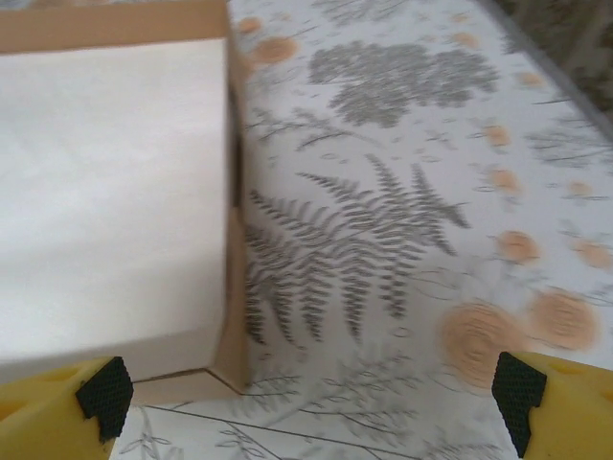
Query: Measure the sideways offset of the cardboard box @ (96,27) from the jaws. Answer in mm. Roughly is fine.
Result: 126 to the left
Query: Given the wrist camera frame, should the end effector be moved up or down to point directly at the cardboard box @ (96,27)?
Result: up
Query: What is the remaining forward travel for the fingers to reach the cardboard box @ (96,27), in mm? Roughly is fine.
Result: 180
